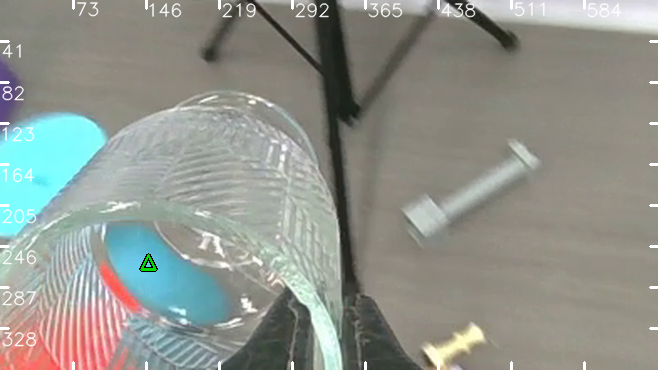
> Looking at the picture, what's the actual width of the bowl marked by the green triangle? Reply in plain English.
Best guess: 1.5 cm.
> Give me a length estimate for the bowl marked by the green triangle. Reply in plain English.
That's around 3.6 cm.
